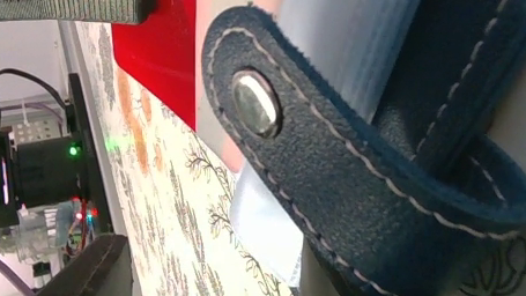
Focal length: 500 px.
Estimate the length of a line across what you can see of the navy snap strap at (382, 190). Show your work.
Physical size ~ 3.9 cm
Edges: (207, 90), (487, 250)
Size in the image = sqrt((487 - 207)**2 + (250 - 90)**2) = 322 px
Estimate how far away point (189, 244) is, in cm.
20.0
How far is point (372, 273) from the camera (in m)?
0.057
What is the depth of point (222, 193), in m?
0.156
